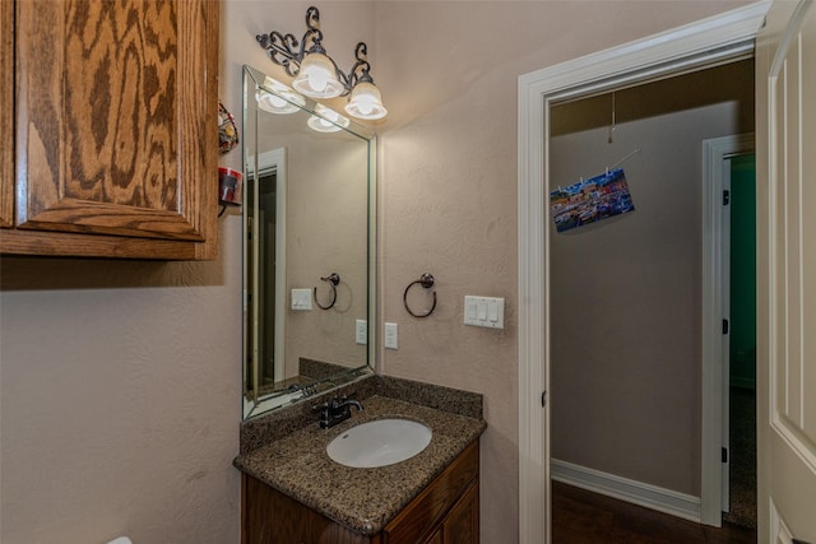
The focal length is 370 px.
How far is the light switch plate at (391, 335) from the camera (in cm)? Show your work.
Edges: (391, 322), (391, 349)
True size: about 11.9 cm
Size in the image = 349 - 322 = 27 px
Depth = focal length * true size / size in the image = 370 * 11.9 / 27 = 163.1 cm
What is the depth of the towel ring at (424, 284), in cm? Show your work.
Edges: (423, 273), (423, 318)
True size: about 19.0 cm
Size in the image = 318 - 273 = 45 px
Depth = focal length * true size / size in the image = 370 * 19.0 / 45 = 156.2 cm
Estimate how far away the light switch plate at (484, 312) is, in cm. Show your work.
Edges: (463, 312), (504, 312)
True size: about 15.5 cm
Size in the image = 504 - 463 = 41 px
Depth = focal length * true size / size in the image = 370 * 15.5 / 41 = 139.9 cm
